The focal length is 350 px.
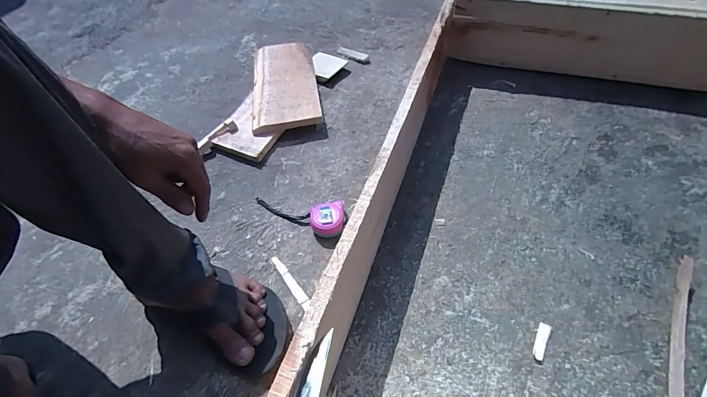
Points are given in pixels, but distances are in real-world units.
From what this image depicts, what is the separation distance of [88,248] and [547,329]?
0.749 metres

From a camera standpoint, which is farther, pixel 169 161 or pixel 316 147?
pixel 316 147

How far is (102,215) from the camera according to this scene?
35.0 centimetres

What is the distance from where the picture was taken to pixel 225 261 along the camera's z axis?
1.926 ft

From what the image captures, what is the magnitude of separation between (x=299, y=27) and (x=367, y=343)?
3.034ft

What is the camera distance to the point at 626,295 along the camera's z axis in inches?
20.14

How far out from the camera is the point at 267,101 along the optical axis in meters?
0.777

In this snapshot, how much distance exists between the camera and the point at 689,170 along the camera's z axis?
2.092ft

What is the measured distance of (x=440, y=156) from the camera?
0.707 metres

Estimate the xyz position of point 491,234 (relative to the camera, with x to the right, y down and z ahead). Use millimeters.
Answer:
(228, 59, 585)

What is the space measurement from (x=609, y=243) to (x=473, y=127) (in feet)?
1.065

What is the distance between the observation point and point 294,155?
0.729 meters

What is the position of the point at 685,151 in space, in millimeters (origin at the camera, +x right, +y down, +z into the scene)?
(622, -89, 664)

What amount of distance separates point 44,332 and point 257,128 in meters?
0.481

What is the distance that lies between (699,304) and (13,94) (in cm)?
80.6

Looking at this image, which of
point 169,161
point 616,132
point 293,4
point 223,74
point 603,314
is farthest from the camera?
point 293,4

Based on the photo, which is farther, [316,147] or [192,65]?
[192,65]

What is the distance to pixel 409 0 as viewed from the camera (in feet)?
3.684

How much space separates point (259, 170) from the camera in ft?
2.333

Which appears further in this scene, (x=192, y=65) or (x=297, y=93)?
(x=192, y=65)

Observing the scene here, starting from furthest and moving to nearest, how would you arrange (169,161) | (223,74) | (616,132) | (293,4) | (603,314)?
1. (293,4)
2. (223,74)
3. (616,132)
4. (603,314)
5. (169,161)

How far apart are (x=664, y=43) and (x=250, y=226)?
886mm

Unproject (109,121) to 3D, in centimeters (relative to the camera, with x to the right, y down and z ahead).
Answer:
(-24.2, -7.6, 35.1)
